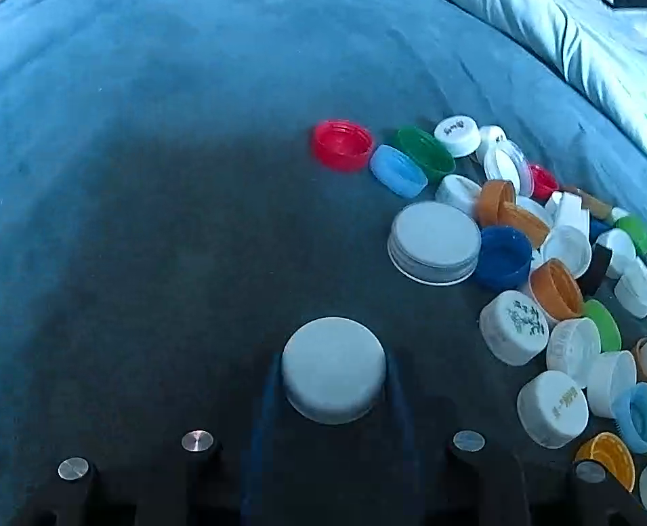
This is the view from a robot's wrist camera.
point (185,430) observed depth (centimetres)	11
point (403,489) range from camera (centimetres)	11
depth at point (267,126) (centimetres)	21
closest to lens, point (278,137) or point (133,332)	point (133,332)
